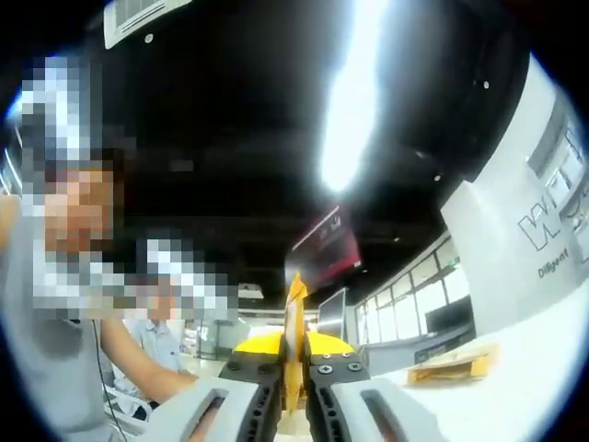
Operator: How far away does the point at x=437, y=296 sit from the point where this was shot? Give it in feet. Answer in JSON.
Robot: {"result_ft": 9.8}
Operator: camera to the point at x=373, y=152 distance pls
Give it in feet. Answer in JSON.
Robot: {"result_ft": 6.5}
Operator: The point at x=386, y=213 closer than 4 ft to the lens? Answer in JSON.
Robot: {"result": false}
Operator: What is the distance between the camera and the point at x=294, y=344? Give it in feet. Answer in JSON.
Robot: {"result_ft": 0.3}
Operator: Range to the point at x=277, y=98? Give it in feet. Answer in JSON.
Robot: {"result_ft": 5.0}
